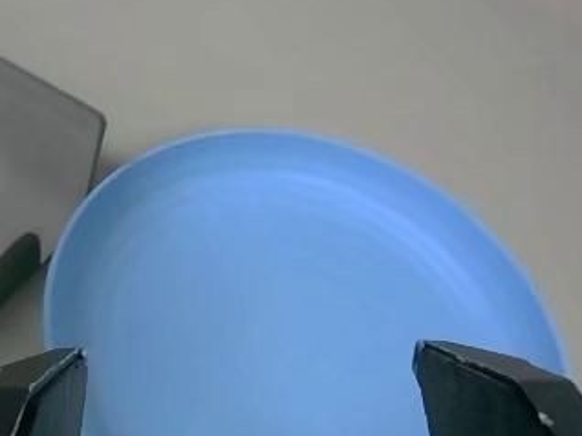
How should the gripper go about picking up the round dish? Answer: Grip it gently by the rim and keep it level as you lift.
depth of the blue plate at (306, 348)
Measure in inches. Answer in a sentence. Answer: From the look of it, the blue plate at (306, 348) is 10.6 inches from the camera.
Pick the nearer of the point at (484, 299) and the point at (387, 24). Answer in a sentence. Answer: Between the point at (484, 299) and the point at (387, 24), the one that comes first in depth is the point at (484, 299).
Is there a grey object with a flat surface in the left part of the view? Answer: Yes, there is.
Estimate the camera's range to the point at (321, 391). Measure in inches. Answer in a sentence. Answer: The point at (321, 391) has a depth from the camera of 10.2 inches.
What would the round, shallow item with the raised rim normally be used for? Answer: Serving or holding food
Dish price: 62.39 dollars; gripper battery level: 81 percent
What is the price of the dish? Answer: 62.39 dollars
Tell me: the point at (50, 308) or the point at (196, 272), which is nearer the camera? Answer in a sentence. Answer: Between the point at (50, 308) and the point at (196, 272), the one closer to the camera is the point at (50, 308).
